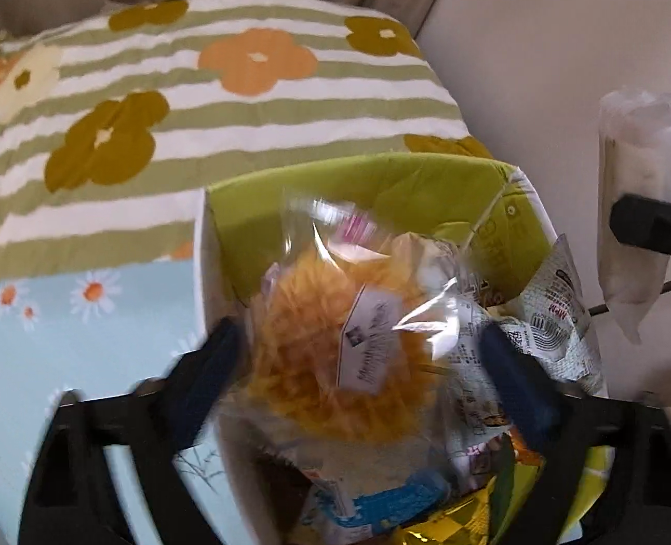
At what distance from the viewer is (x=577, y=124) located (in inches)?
20.84

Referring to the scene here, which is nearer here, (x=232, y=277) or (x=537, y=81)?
(x=232, y=277)

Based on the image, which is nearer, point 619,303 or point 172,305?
point 619,303

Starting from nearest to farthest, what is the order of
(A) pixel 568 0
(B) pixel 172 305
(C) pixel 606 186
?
(C) pixel 606 186 < (B) pixel 172 305 < (A) pixel 568 0

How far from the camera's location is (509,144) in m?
0.752

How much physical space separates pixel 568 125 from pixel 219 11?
988 millimetres

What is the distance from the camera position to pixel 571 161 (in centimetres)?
57.6

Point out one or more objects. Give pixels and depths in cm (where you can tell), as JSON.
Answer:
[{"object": "daisy-print blue cloth", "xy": [49, 334]}, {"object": "waffle packet", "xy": [330, 349], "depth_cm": 11.4}, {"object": "green box", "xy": [371, 178], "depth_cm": 21.4}]

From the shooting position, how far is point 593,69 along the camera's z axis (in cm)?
43.0

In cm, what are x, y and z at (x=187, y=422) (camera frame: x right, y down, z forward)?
(-3.9, 4.1, 7.2)

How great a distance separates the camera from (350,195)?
22.0 centimetres

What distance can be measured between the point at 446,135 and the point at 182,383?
0.712m

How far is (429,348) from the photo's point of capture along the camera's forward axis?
11.1 cm

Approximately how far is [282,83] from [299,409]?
2.265 feet

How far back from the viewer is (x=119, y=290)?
0.253 metres

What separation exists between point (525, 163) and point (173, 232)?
2.756ft

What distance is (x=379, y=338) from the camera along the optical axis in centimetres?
11.2

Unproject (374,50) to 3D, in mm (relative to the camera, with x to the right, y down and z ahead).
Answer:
(98, -610, 722)
